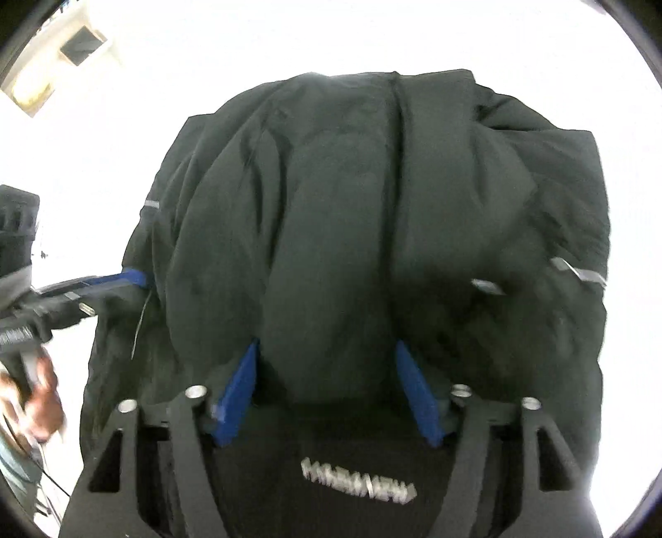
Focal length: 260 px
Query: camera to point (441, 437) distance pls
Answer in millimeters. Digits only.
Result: 63
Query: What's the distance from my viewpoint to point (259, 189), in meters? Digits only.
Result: 0.136
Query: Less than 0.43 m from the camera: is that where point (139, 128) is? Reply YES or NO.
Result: NO
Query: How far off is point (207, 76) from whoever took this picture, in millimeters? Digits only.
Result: 488
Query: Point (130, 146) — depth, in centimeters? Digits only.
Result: 51.7
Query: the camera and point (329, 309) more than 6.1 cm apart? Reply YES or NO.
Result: YES
